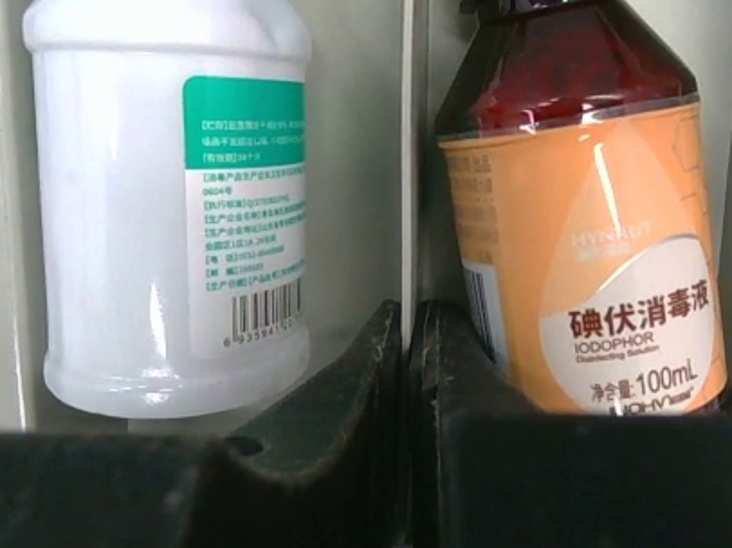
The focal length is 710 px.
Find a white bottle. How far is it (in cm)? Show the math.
Position in the image: (168, 44)
Edge pixels: (36, 105), (301, 105)
Size in pixels = 301 − 36 = 265 px
True size ≈ 3.9 cm
Depth = focal length × true size / size in pixels = 710 × 3.9 / 265 = 10.4 cm
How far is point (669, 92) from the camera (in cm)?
10.9
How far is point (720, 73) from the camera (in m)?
0.137
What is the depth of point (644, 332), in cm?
10.9
